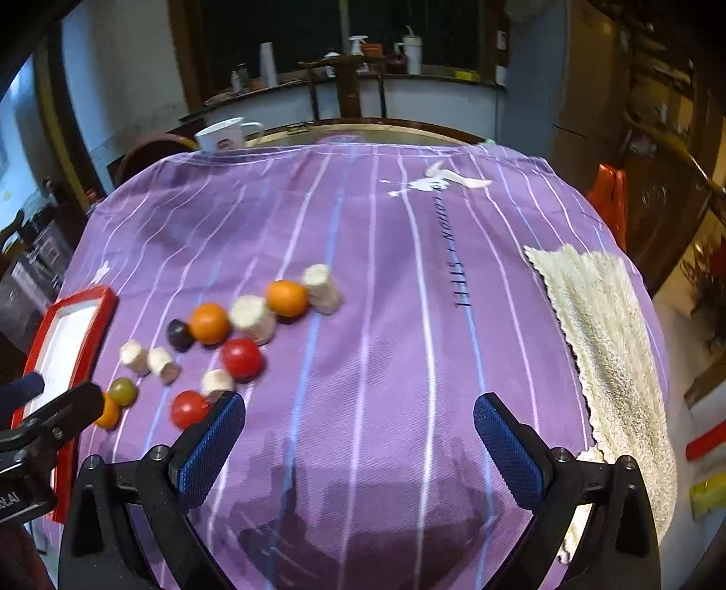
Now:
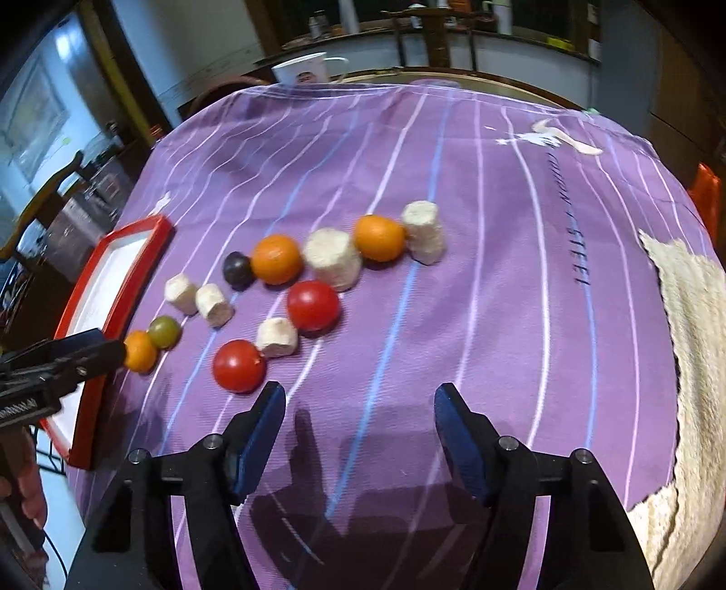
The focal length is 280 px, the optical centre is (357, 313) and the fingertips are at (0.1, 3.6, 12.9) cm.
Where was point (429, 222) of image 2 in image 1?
[323, 282]
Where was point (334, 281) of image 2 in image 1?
[256, 337]
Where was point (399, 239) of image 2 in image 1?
[303, 297]
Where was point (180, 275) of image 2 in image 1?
[130, 341]
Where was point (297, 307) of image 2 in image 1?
[230, 359]
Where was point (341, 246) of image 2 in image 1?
[259, 308]
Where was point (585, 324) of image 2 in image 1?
[467, 339]
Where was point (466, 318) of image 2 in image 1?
[360, 352]
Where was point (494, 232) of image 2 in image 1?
[381, 280]
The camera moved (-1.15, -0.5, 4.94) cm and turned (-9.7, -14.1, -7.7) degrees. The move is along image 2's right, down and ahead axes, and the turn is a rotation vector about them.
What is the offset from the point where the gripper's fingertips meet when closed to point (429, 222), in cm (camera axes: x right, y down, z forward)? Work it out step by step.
Match in image 1: (323, 282)
Lens distortion: too large to triangulate
Depth by eye ≈ 15.9 cm
Right of the camera ≈ 4.4 cm
Down from the camera ≈ -5.5 cm
From the fingertips = (right, down, depth) - fingertips = (4.4, -5.5, 15.9) - (0.1, 3.6, 12.9) = (4.3, -9.1, 3.0) cm
Between the fingers? no
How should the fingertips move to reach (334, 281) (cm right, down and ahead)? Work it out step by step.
Match in image 1: (256, 337)
Lens distortion: small
Without the rotation = (256, 337) rotated by (9.7, 14.1, 7.7) degrees = (330, 281)
Parallax in x = 330 - 334 = -4 px, too small to triangulate
Depth by eye ≈ 17.5 cm
Right of the camera = (x - centre x) · depth / focal length = (334 - 357) · 17.5 / 280 = -1.4 cm
Down from the camera = (y - centre y) · depth / focal length = (281 - 313) · 17.5 / 280 = -2.0 cm
From the fingertips = (right, down, depth) - fingertips = (-1.4, -2.0, 17.5) - (0.1, 3.6, 12.9) = (-1.5, -5.6, 4.6) cm
Between the fingers? no
